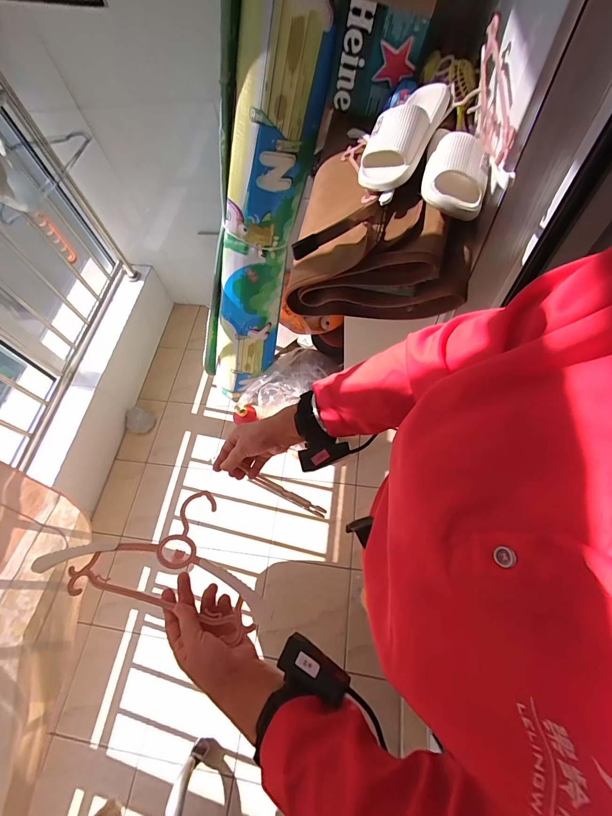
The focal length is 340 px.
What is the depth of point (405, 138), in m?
0.57
